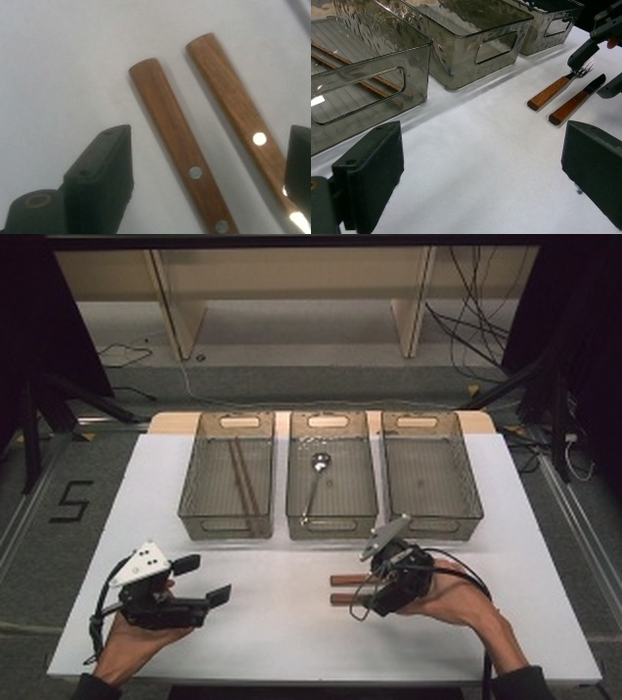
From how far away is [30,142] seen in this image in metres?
0.15

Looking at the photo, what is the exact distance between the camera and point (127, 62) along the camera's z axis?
0.520 feet

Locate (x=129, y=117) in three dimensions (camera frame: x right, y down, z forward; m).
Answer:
(-0.013, 0.000, 0.152)

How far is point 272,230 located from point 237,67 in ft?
0.28

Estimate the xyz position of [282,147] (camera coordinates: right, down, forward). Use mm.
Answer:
(66, 16, 141)

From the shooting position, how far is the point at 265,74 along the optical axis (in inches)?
5.91

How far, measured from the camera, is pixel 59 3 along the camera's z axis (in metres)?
0.17

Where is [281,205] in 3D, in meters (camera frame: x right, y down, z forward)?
(0.058, 0.041, 0.125)

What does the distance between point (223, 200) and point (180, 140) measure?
3.5 centimetres

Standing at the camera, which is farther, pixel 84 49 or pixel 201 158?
pixel 84 49

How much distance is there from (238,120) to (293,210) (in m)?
0.05

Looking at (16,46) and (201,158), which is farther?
(16,46)

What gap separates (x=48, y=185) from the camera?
14.8 cm

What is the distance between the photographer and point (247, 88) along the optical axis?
0.491 feet

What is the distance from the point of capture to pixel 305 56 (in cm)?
15.0

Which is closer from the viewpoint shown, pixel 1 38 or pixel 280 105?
pixel 280 105

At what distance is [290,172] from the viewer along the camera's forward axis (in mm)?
90

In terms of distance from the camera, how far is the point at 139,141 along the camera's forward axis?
14.9 centimetres

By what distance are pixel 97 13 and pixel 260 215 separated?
0.14 meters

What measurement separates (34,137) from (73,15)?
71 millimetres

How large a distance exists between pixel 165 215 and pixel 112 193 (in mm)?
71
